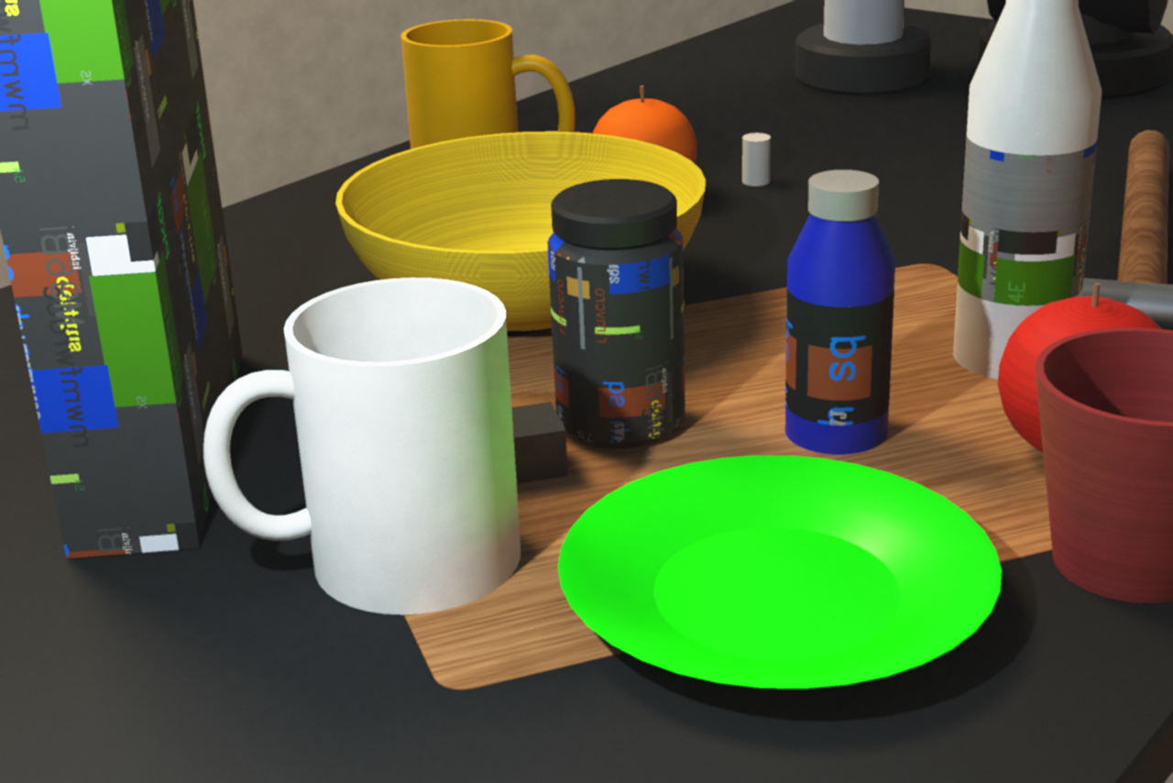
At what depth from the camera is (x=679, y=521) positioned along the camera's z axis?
69.4cm

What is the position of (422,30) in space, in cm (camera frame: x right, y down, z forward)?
(-10.2, -22.6, 105.2)

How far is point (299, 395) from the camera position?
0.64m

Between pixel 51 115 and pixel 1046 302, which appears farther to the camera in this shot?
pixel 1046 302

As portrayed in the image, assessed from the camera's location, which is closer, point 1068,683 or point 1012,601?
point 1068,683

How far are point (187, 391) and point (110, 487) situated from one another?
0.167 ft

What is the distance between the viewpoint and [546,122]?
124.6cm

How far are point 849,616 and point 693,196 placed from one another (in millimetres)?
349

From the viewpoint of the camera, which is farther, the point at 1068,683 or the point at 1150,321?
the point at 1150,321

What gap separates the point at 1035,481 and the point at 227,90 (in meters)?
2.95

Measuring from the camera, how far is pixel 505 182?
1.00 metres

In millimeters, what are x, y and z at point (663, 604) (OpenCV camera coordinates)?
(30, 82, 648)

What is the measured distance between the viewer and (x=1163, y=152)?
3.468 ft

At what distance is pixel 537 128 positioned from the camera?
4.044 feet

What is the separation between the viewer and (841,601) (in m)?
0.65

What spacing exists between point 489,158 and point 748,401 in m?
0.27

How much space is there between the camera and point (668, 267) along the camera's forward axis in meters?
0.74
